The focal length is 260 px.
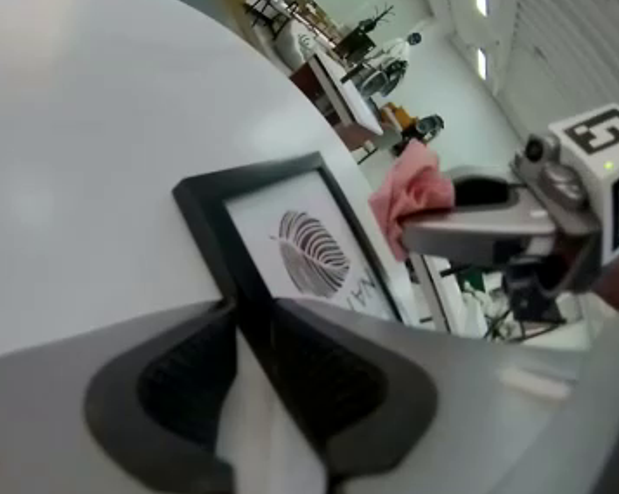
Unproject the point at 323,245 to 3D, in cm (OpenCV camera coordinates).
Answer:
(1.0, -0.1, 19.3)

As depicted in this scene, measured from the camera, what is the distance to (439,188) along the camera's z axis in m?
0.165

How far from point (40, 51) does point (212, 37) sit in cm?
16.4

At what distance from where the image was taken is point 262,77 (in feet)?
0.732

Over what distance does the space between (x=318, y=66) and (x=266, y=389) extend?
67.03 inches

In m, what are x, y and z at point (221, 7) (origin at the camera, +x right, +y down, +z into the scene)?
(-0.750, -2.233, 1.681)

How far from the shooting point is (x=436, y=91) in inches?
159.72

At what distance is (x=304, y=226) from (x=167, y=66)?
14.4 centimetres

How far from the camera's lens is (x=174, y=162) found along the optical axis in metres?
0.114

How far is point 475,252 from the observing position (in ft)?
0.537

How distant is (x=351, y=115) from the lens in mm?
1336

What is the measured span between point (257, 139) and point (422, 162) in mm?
116

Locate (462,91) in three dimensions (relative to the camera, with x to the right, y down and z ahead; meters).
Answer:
(2.920, -2.591, 4.008)

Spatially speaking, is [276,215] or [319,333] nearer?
[319,333]

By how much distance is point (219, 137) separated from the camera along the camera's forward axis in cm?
14.5

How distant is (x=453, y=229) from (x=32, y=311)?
8.07 inches

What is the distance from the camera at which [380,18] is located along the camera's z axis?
3.329 metres

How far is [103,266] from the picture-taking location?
7.8cm

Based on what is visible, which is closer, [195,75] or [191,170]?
[191,170]

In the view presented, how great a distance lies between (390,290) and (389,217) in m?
0.105

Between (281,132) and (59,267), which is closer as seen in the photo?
(59,267)
